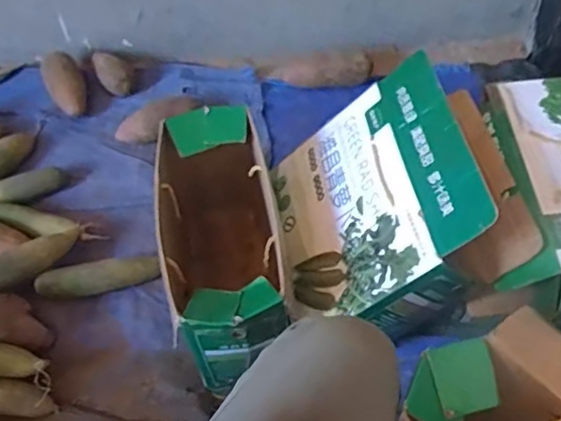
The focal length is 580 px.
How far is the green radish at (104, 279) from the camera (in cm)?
100.5
